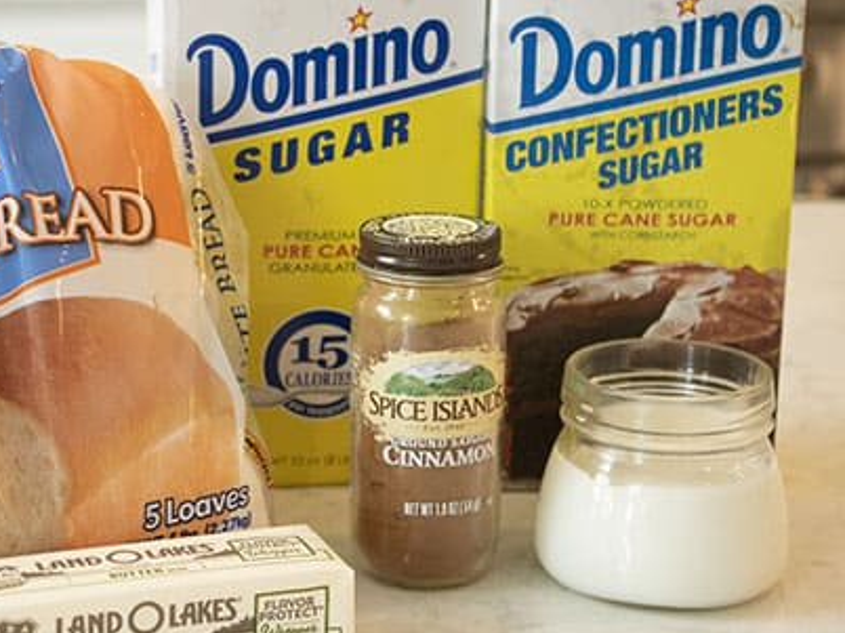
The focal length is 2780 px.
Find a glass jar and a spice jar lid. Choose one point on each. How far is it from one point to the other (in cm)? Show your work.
Glass jar: at (427, 396), depth ≈ 84.2 cm
Spice jar lid: at (429, 244), depth ≈ 84.0 cm
Offset in the image plane ≈ 4.6 cm
Depth offset = 84.2 - 84.0 = 0.2 cm
Total distance = √(offset in the image plane² + depth offset²) = √(4.6² + 0.2²) = 4.6 cm
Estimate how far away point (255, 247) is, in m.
0.931
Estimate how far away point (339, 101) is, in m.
0.918
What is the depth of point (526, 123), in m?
0.916
